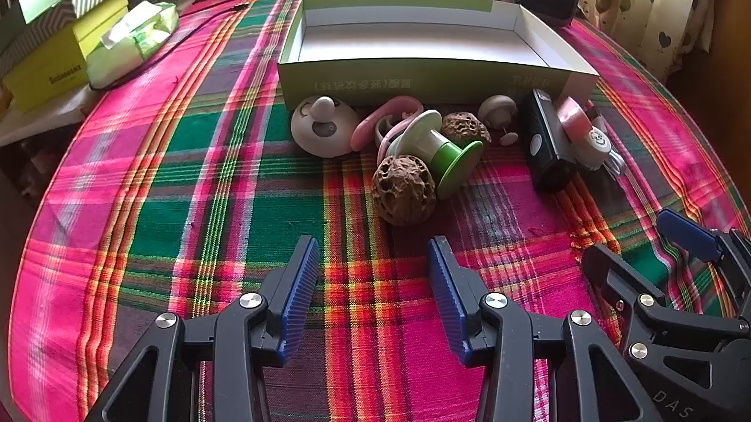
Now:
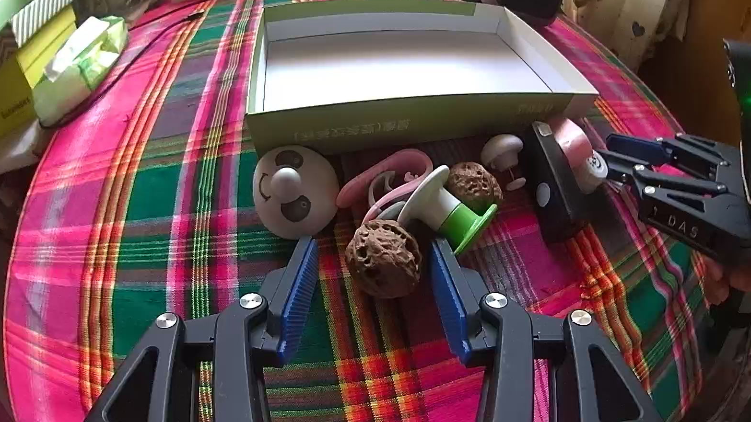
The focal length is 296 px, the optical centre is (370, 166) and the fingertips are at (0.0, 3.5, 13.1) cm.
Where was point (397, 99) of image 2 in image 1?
[408, 59]
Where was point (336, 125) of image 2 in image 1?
[351, 79]
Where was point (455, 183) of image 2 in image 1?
[447, 126]
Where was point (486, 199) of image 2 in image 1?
[472, 138]
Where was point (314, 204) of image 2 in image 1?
[339, 130]
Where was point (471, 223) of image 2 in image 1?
[456, 155]
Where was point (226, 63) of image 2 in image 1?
[267, 42]
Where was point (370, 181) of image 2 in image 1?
[377, 121]
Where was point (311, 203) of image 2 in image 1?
[337, 128]
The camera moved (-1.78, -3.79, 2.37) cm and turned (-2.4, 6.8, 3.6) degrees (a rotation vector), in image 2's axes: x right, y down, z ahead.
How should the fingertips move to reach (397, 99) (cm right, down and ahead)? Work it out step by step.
In image 1: (408, 59)
Lens distortion: too large to triangulate
Depth by eye ≈ 13.6 cm
Right of the camera = (x - centre x) · depth / focal length = (397 - 370) · 13.6 / 296 = 1.2 cm
Down from the camera = (y - centre y) · depth / focal length = (99 - 166) · 13.6 / 296 = -3.1 cm
From the fingertips = (right, down, depth) - fingertips = (1.2, -3.1, 13.6) - (0.0, 3.5, 13.1) = (1.2, -6.6, 0.5) cm
Between the fingers? no
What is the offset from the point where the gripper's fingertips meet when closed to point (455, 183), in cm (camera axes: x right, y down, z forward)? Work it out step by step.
In image 1: (447, 126)
Lens distortion: small
With the camera's turn undone = (447, 126) rotated by (2.4, -6.8, -3.6) degrees = (408, 111)
Parallax in y = 111 - 183 = -72 px
Pixels from centre = 111 - 166 = -55 px
Depth = (focal length · move down - pixels from centre · move ahead) / parallax = (296 · (-3.79) - (-55) · 2.37) / (-72) = (-1121.84 - (-130.35)) / (-72) = -991.49 / (-72) = 13.8 cm
Right of the camera = (x - centre x) · depth / focal length = (455 - 370) · 13.8 / 296 = 4.0 cm
Down from the camera = (y - centre y) · depth / focal length = (183 - 166) · 13.8 / 296 = 0.8 cm
From the fingertips = (right, down, depth) - fingertips = (4.0, 0.8, 13.8) - (0.0, 3.5, 13.1) = (4.0, -2.7, 0.7) cm
Between the fingers? no
